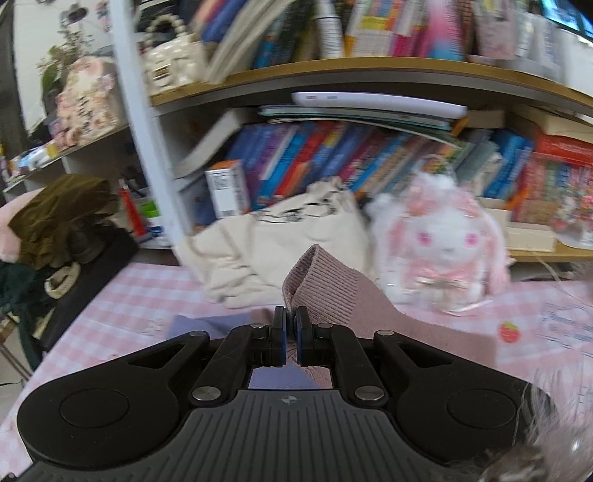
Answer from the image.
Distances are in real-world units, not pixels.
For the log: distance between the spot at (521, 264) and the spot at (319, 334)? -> 490 mm
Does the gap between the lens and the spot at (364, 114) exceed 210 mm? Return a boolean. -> true
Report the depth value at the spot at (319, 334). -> 97 mm
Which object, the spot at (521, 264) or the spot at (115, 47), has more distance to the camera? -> the spot at (521, 264)
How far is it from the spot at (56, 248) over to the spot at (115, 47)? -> 412 mm
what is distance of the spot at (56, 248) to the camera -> 434 mm
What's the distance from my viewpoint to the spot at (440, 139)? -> 318 mm
